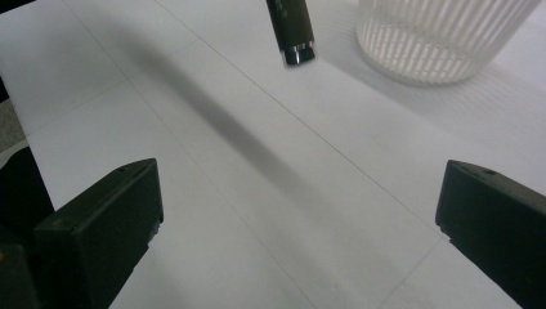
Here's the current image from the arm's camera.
the spot at x=323, y=128 depth value:
23.8 centimeters
d(the spot at x=151, y=139, the spot at x=372, y=124):
19.3 centimeters
the spot at x=345, y=263 z-depth:
18.1 centimeters
lens-to-spot at x=291, y=192 distance:
21.0 centimeters
